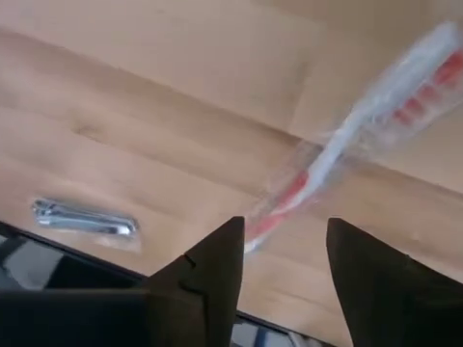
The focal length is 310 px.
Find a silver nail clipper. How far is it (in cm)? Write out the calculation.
Location: (60, 215)
Edge pixels: (83, 230), (86, 206)
Size in the image = √((86 - 83)² + (230 - 206)²) = 24 px
Actual size ≈ 1.8 cm
Depth = focal length · actual size / size in the image = 310 · 1.8 / 24 = 23.2 cm
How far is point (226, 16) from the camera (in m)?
0.109
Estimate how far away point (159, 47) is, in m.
0.125
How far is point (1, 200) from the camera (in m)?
0.256
